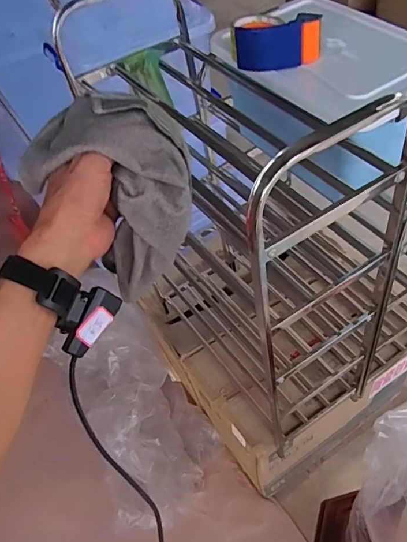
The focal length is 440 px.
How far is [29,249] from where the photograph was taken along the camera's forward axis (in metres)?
0.387

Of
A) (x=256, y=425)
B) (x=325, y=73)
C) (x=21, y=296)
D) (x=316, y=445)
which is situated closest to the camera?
(x=21, y=296)

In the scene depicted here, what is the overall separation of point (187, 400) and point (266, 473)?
43.0 cm

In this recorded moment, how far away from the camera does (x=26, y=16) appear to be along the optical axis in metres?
1.761

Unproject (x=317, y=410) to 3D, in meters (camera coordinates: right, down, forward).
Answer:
(0.278, 0.342, 1.002)

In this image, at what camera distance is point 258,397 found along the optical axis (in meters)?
1.047

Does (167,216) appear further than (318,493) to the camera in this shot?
No

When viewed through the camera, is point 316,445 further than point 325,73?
Yes

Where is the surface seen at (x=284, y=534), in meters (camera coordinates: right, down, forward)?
(0.235, 0.775, 1.162)

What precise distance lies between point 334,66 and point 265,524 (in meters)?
1.175

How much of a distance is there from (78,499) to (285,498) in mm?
678

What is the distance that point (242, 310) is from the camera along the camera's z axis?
116.1cm

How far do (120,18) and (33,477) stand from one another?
1.454 meters

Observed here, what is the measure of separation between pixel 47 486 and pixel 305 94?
4.638 feet

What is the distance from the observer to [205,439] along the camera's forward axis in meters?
1.361

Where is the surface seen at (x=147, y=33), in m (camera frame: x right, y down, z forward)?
(-0.157, -0.698, 1.460)

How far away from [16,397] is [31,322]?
0.213 feet

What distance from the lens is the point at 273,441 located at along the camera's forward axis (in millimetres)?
981

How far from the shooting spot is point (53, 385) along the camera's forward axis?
1638mm

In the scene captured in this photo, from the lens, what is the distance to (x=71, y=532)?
1326 millimetres

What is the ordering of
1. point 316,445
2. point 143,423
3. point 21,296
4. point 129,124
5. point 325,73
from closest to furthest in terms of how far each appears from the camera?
point 21,296, point 129,124, point 325,73, point 316,445, point 143,423

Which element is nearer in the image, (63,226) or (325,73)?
(63,226)

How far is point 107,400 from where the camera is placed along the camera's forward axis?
142.4 cm
